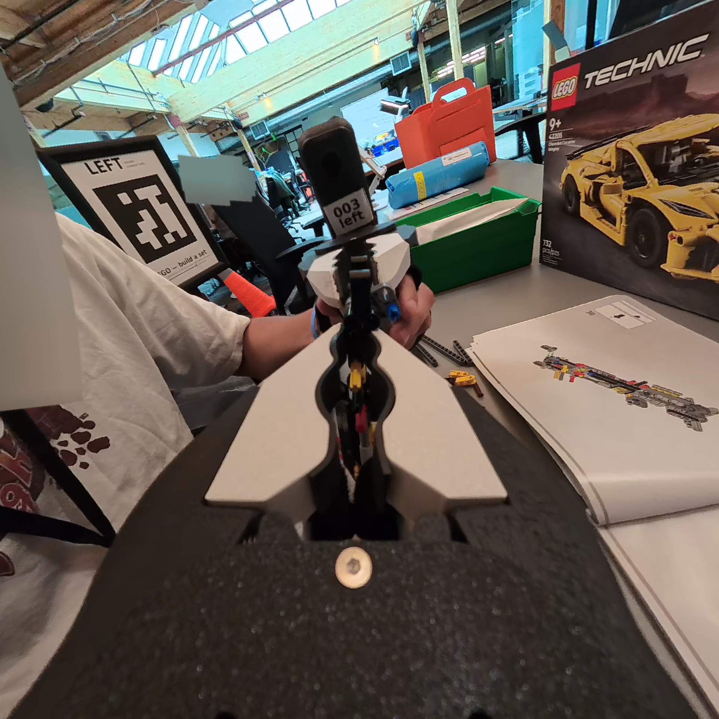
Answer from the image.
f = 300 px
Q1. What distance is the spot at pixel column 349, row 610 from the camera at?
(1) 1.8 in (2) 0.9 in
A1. (1) 1.8 in

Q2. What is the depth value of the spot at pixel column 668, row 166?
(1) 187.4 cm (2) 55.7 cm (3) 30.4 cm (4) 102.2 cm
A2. (3) 30.4 cm

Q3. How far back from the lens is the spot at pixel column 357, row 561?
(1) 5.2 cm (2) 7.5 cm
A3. (1) 5.2 cm

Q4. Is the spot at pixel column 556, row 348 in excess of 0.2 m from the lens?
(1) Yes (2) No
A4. (1) Yes

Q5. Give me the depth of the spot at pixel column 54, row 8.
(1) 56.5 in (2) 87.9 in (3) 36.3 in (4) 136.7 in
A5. (4) 136.7 in

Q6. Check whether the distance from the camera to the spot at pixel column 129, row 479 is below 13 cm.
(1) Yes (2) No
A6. (2) No

